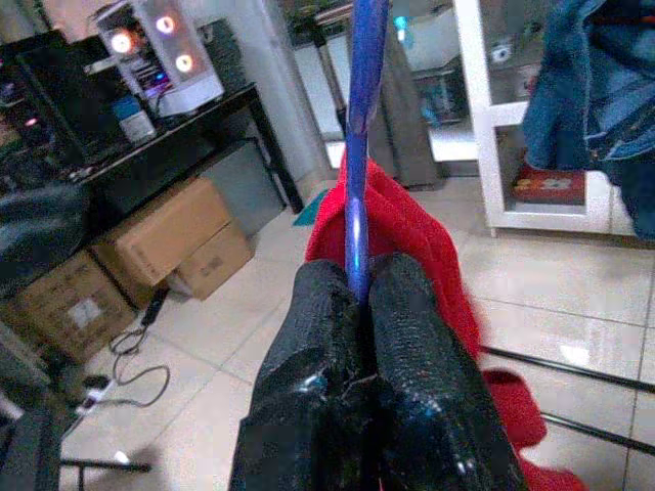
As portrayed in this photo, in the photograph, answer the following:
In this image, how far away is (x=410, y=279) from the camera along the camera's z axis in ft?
0.27

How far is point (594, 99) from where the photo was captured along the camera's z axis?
542 millimetres

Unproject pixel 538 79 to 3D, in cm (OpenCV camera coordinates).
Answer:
(33.3, -25.1, 64.6)

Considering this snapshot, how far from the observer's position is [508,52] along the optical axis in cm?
105.3

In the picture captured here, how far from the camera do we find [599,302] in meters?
1.01

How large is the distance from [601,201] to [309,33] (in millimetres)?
873

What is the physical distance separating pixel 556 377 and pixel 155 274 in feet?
4.36

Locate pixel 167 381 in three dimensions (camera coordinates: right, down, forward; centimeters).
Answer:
(-52.8, 46.9, 134.8)

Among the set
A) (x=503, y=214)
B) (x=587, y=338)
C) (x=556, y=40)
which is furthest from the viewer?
(x=503, y=214)

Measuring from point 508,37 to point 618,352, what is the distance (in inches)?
31.23

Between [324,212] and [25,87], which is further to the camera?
[25,87]

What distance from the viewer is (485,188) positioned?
124.3 centimetres

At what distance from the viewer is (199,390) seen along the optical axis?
4.130 feet

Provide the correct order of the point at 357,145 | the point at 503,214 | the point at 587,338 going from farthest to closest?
the point at 503,214 > the point at 587,338 > the point at 357,145

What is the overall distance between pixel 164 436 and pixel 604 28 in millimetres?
1325

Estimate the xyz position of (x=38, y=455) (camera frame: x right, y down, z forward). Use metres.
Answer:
(-0.570, 0.428, 0.807)

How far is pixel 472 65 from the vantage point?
42.17 inches

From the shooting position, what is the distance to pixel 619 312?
0.97m

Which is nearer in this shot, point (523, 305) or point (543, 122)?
point (543, 122)

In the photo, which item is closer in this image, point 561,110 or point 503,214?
point 561,110

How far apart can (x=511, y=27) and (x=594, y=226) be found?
0.57m

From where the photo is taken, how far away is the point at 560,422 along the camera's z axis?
81.9 centimetres

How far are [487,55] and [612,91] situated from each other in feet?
1.98
